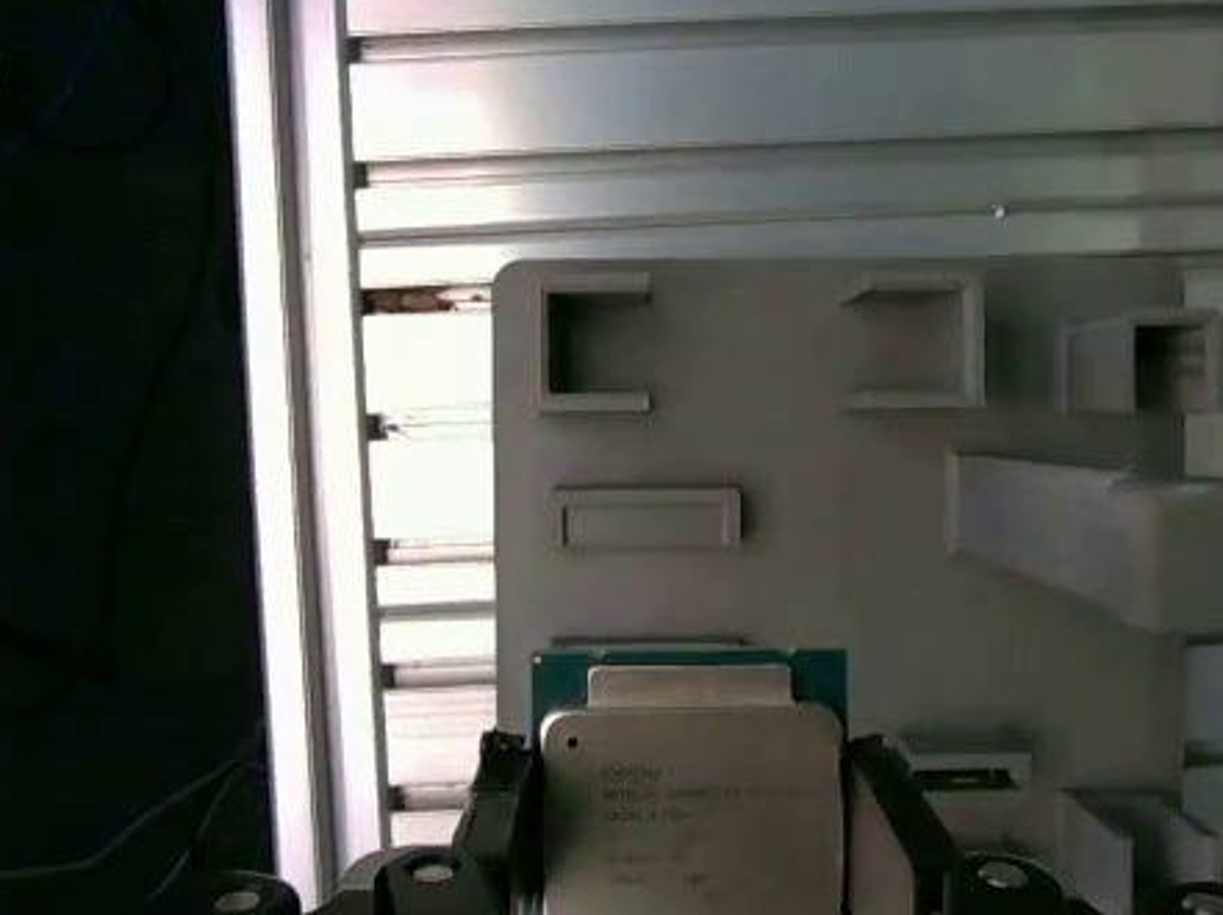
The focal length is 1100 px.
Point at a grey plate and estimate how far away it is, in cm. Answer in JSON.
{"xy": [855, 572], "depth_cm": 34.3}
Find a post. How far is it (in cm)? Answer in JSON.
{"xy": [1105, 530], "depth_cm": 22.0}
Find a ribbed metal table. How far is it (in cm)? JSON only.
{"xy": [855, 73], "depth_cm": 34.5}
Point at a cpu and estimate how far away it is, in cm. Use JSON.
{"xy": [697, 838], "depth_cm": 15.1}
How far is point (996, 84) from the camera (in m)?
0.346
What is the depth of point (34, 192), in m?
1.156
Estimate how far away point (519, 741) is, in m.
0.156
